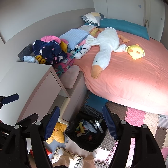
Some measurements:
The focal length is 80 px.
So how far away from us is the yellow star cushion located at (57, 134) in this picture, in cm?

The z-distance from the camera to the yellow star cushion located at (57, 134) is 72.3 centimetres.

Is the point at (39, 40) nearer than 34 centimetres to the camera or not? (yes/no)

No.

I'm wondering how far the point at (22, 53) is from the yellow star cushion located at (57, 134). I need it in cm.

The segment joining the yellow star cushion located at (57, 134) and the point at (22, 53) has a length of 91.6 centimetres.

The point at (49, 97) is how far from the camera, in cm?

The z-distance from the camera to the point at (49, 97) is 38.1 centimetres.

